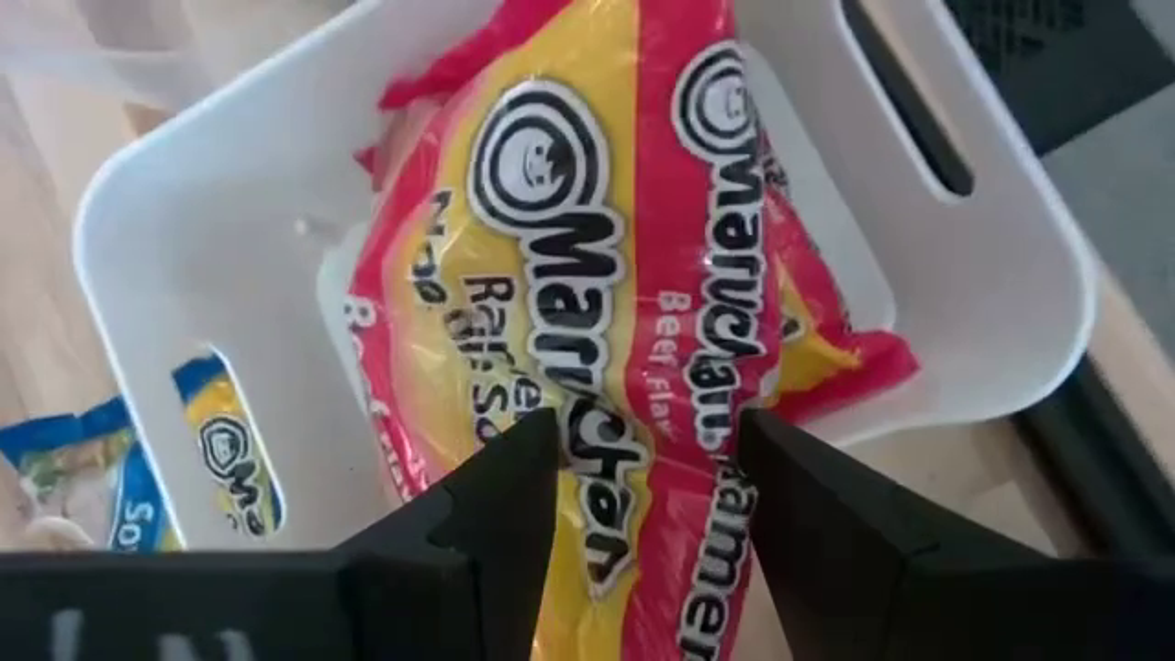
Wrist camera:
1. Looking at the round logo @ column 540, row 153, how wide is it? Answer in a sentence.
In reality, the round logo @ column 540, row 153 is 0.024 meters wide.
